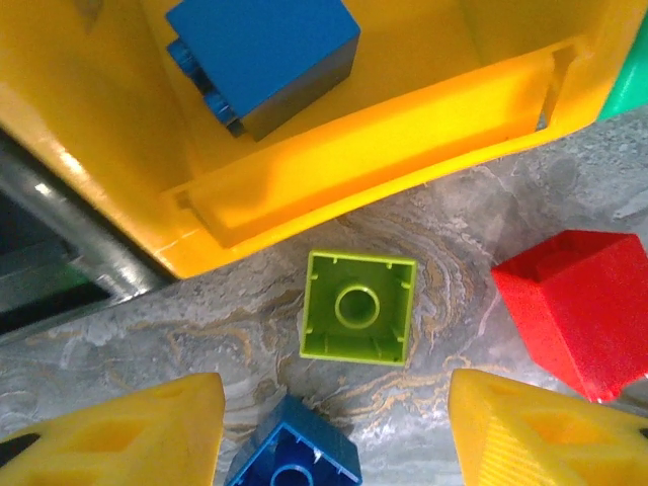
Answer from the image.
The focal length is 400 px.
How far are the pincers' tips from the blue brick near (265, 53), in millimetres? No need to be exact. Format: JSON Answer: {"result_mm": 84}
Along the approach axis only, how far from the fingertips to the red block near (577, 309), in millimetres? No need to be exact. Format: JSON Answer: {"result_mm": 23}
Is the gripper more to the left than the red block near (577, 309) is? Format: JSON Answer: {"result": true}
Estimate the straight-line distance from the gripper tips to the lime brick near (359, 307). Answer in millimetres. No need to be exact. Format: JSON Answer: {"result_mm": 37}
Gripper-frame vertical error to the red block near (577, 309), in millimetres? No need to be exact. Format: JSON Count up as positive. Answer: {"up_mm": 8}
